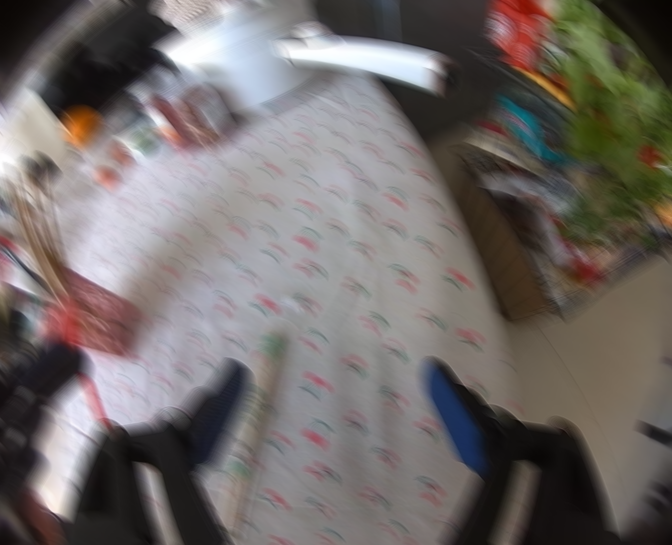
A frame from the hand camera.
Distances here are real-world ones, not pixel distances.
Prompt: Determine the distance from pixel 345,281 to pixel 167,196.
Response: That's roughly 11.0 inches.

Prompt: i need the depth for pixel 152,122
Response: Approximately 9.1 inches.

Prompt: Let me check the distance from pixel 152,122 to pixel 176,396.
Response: About 14.1 inches.

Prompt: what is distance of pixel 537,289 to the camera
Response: Its depth is about 11.1 inches.

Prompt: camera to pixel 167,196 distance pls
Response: I'd say 10.9 inches.

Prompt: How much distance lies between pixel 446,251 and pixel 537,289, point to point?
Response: roughly 8.5 inches

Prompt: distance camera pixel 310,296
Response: It's about 7.8 inches away.

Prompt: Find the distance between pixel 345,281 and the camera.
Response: It's about 7.7 inches away.

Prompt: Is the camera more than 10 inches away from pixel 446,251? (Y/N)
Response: N

